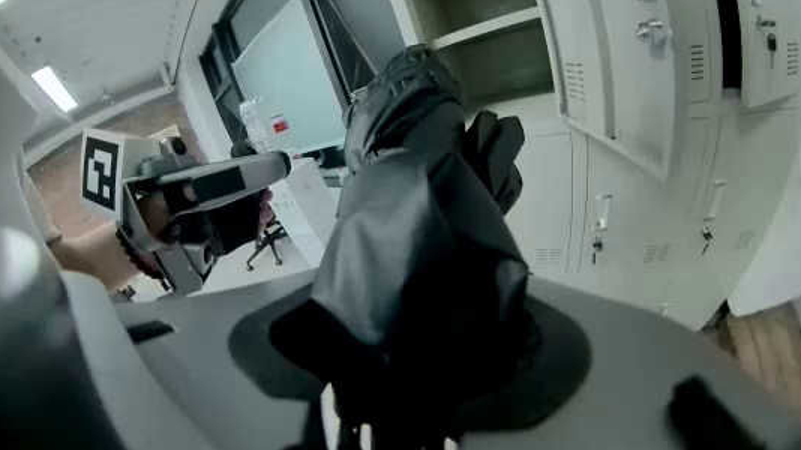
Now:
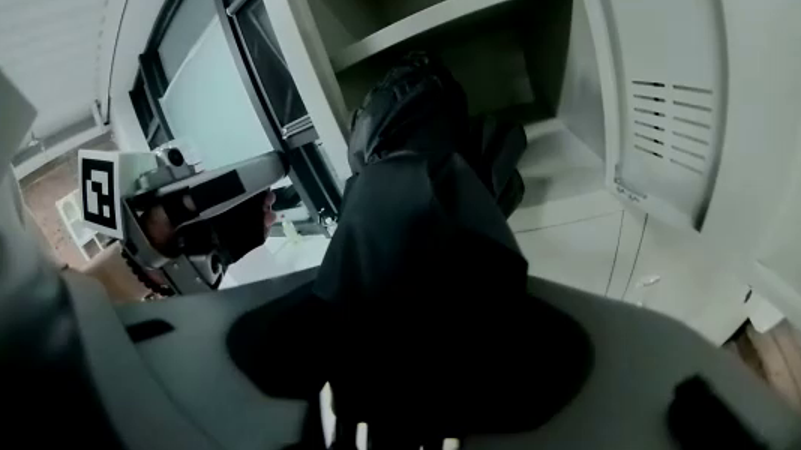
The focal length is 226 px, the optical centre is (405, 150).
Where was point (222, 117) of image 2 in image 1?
[295, 82]
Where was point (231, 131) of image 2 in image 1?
[304, 94]
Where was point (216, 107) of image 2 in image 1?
[290, 72]
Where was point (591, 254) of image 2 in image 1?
[555, 160]
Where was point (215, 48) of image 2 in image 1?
[293, 23]
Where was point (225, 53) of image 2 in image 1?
[305, 27]
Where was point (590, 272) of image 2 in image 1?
[556, 174]
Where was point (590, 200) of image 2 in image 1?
[549, 123]
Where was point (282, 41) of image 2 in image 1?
[404, 34]
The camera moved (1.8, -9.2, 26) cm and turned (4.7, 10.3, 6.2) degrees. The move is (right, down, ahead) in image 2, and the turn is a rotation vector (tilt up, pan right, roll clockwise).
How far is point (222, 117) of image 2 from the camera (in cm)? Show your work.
Same point in image 1: (295, 82)
Lens distortion: too large to triangulate
Depth ≈ 138.0 cm
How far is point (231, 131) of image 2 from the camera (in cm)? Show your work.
Same point in image 1: (304, 94)
Lens distortion: too large to triangulate
Depth ≈ 140.2 cm
